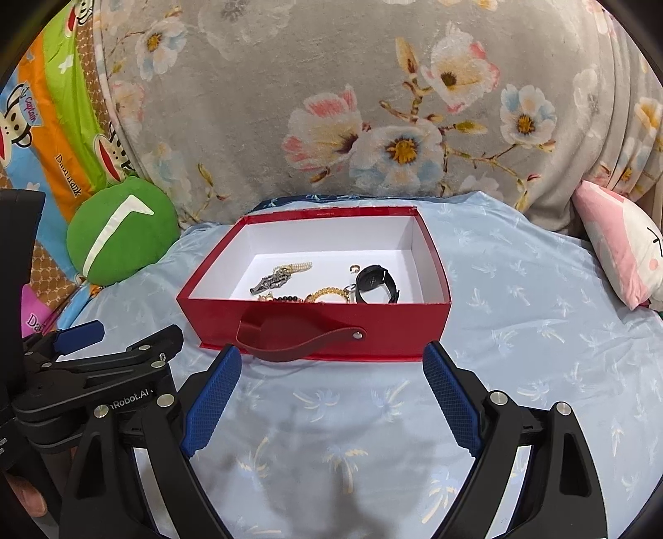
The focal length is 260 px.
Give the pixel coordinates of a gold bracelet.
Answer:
(329, 294)

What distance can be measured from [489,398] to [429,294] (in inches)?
11.01

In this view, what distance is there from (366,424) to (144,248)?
0.68 metres

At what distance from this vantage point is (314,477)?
18.9cm

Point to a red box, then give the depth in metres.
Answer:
[314,324], 0.272 metres

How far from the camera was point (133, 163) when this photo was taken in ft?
1.76

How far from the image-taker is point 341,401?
0.26 metres

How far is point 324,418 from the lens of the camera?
24.2 centimetres

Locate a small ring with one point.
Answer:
(354, 268)

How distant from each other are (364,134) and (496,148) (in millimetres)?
308

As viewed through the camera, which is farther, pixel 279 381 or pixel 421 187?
pixel 421 187

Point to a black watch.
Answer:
(375,284)

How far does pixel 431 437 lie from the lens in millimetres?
209

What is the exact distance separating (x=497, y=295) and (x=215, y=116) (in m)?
0.67

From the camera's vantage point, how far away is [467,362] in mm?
274

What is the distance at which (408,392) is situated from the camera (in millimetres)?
256

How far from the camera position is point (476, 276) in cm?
40.6

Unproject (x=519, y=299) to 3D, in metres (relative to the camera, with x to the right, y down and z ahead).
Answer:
(0.311, 0.035, 0.345)

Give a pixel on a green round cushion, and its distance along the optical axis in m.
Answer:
[122,232], 0.510 m

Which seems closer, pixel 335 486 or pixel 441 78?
pixel 335 486

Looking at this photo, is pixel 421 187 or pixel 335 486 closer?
pixel 335 486

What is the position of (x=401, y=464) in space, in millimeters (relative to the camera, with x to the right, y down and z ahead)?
(65, 176, 191)
